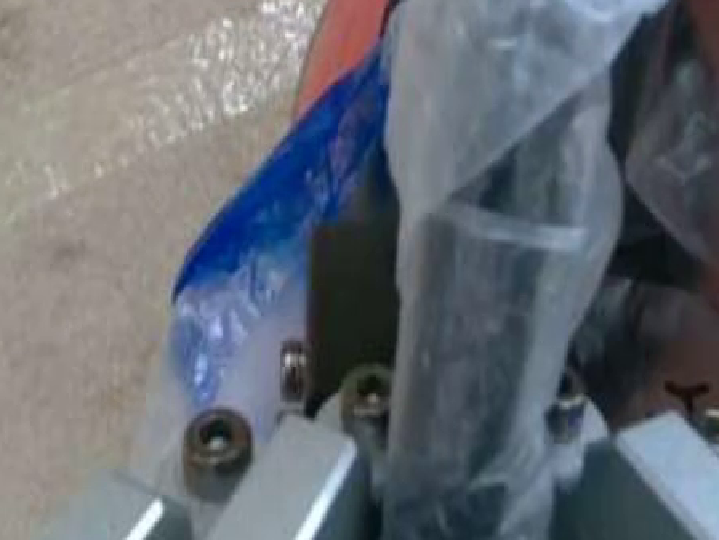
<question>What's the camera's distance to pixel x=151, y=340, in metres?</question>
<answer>Looks like 0.412 m.</answer>
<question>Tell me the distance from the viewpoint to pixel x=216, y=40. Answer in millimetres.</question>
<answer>Roughly 429 mm.</answer>
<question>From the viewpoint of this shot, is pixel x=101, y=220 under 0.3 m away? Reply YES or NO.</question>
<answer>NO</answer>
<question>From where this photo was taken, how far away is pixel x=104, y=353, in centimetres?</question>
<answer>Depth: 40.6 cm.</answer>
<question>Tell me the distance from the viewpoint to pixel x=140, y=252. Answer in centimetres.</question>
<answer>Its depth is about 41.3 cm.</answer>
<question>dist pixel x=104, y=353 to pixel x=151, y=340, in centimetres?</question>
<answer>Looks like 2.4 cm.</answer>
